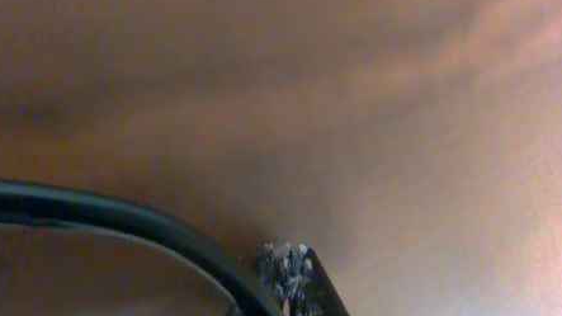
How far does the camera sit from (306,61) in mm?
99

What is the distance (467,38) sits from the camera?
13.1 cm

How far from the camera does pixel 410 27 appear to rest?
116 mm

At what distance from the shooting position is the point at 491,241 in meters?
0.15

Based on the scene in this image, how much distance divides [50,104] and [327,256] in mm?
76

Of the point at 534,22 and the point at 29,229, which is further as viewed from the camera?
the point at 534,22

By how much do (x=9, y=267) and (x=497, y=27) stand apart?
0.15 metres

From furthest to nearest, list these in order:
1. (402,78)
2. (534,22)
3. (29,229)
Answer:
(534,22) > (402,78) > (29,229)

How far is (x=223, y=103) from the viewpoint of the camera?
0.09 meters

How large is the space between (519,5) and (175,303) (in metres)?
0.15

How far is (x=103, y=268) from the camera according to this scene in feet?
0.26

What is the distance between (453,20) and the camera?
126 mm

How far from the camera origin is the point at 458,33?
0.13 meters

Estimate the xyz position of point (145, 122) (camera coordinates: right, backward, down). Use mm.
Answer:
(-27, -80, -7)

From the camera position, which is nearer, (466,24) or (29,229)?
(29,229)

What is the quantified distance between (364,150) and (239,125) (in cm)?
3.9

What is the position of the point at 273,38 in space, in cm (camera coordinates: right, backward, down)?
(-0.2, -9.3, -2.7)

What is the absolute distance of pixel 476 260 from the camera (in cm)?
15.0

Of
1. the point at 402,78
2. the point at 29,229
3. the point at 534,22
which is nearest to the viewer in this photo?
the point at 29,229

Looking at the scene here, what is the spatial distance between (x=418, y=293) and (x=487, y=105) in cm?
6.8

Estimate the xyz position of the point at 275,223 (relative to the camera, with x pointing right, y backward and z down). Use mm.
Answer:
(-1, -101, 16)

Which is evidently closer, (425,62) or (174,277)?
(174,277)
